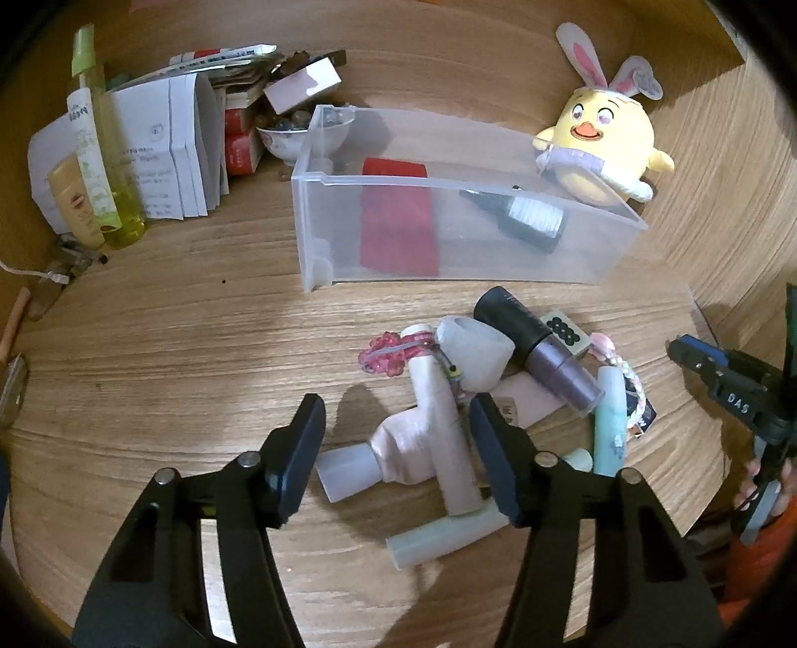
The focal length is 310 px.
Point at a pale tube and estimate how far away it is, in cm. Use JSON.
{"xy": [430, 386], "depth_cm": 12.3}
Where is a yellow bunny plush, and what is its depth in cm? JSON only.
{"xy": [601, 133], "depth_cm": 26.2}
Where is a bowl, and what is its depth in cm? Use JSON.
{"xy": [283, 145], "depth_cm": 25.0}
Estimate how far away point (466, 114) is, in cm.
34.6
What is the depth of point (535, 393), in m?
0.148
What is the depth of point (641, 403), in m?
0.141
